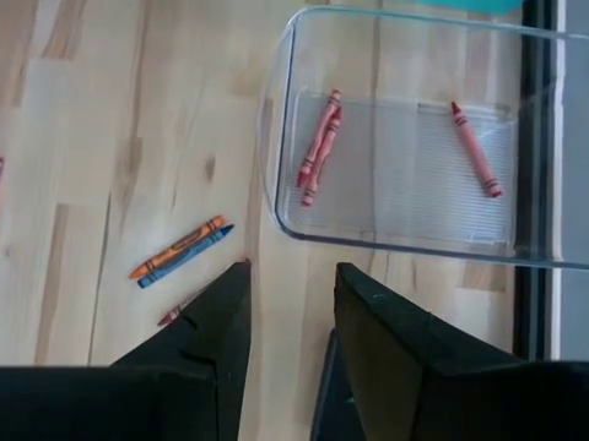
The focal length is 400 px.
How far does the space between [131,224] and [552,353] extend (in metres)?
0.374

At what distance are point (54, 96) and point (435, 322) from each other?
0.371 m

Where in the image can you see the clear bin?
(449, 146)

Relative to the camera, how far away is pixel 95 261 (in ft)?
1.060

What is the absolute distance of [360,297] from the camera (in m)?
0.087

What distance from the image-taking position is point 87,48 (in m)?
0.338

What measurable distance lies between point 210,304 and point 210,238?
0.258 metres

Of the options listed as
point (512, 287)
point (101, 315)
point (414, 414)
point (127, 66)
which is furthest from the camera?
point (512, 287)

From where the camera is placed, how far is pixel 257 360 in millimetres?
333

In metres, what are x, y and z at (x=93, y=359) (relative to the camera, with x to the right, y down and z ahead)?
(-0.166, 0.116, 0.316)

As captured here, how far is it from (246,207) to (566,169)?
0.283m

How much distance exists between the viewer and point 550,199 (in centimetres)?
36.1

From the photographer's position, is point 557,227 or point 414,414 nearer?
point 414,414

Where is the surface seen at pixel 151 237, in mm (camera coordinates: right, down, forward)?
(-122, 14, 331)

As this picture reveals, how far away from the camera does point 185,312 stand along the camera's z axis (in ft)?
0.242

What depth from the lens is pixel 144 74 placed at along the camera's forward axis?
13.49 inches

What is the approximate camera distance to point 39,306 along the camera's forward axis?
31.4 centimetres

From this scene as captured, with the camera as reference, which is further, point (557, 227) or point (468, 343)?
point (557, 227)
